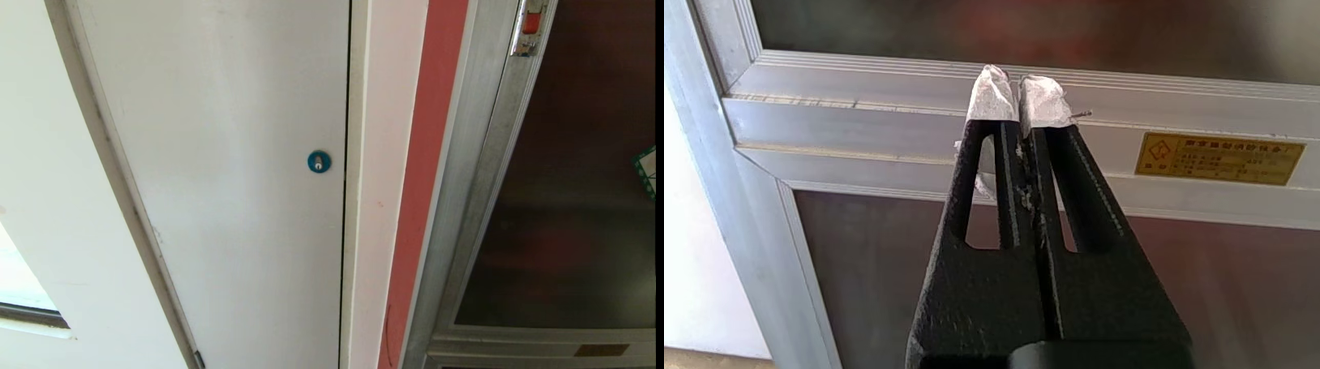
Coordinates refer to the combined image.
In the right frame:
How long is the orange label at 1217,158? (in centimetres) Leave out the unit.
9.7
